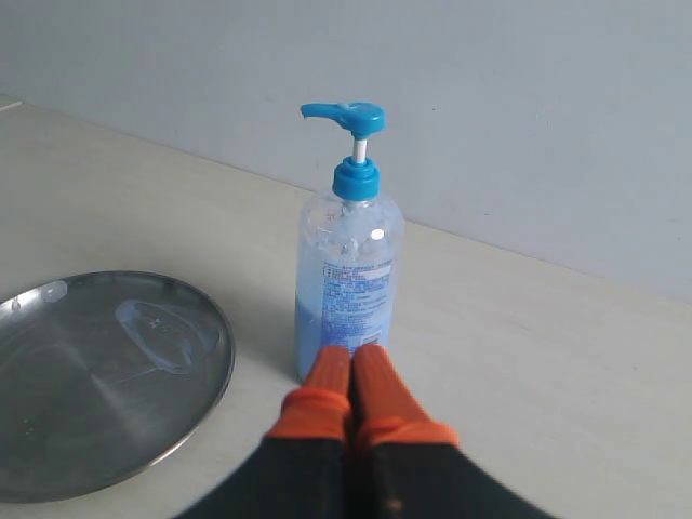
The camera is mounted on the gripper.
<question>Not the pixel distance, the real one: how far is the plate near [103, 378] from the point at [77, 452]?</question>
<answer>It comes to 75 millimeters.</answer>
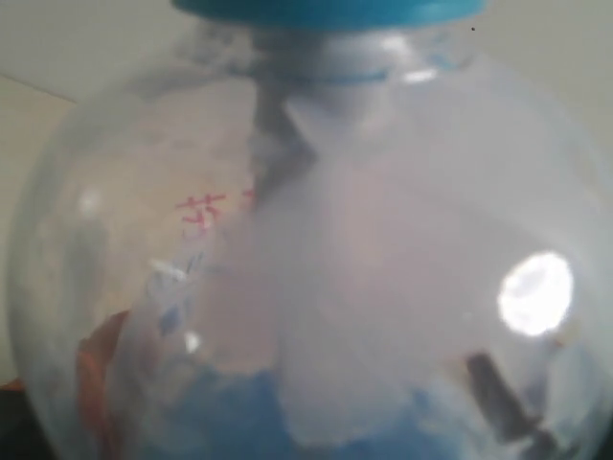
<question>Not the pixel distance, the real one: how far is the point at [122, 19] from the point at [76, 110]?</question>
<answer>It comes to 85 millimeters.</answer>
